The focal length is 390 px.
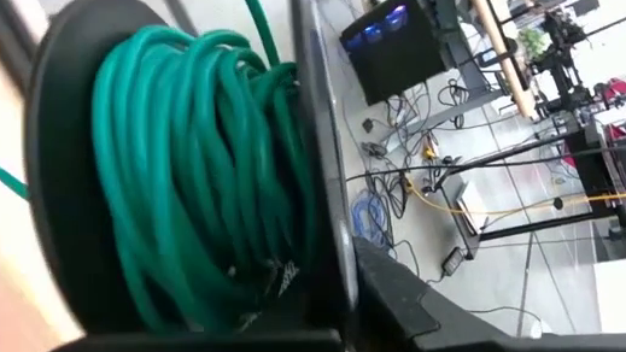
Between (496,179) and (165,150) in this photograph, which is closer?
(165,150)

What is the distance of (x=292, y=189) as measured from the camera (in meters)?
0.084

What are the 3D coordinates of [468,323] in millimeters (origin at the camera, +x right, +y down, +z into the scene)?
(25, 23, 61)

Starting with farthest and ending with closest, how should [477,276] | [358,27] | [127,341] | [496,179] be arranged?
[496,179] > [477,276] > [358,27] > [127,341]

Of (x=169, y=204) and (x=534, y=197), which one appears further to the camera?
(x=534, y=197)

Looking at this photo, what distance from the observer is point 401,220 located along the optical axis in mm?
2142

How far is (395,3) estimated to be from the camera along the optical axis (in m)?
2.059

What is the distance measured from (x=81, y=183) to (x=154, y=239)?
0.018 metres

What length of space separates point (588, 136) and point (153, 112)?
246.0cm

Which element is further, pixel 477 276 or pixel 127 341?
pixel 477 276

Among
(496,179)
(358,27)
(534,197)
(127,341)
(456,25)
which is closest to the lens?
(127,341)

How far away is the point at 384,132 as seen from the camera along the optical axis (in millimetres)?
2307

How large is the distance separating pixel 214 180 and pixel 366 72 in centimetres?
226.8

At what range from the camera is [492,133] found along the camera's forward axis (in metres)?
3.671

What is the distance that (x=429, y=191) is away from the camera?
2.472 meters

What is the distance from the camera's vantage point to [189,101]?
0.084m

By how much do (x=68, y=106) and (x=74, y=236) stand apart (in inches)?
1.03

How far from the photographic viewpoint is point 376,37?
7.089 feet

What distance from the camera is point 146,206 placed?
7.8 cm

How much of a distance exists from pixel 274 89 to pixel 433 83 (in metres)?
2.505

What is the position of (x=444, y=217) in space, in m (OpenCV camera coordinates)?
(0.871, 0.277, 2.580)

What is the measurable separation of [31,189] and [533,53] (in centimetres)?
219.8

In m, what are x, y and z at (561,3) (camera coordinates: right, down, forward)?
(1.143, -0.796, 1.798)
